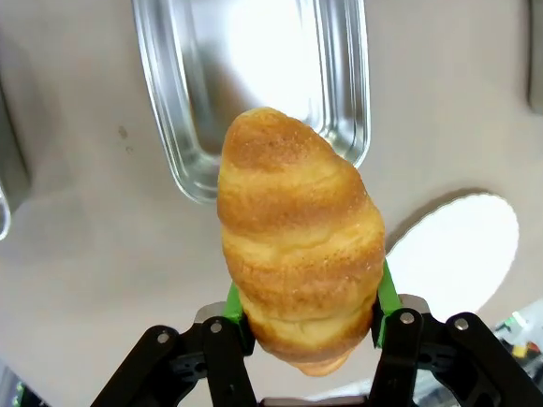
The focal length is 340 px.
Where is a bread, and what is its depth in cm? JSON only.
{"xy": [297, 239], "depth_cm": 9.7}
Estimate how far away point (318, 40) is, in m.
0.23
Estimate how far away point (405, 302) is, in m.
0.11
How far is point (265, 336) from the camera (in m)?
0.11
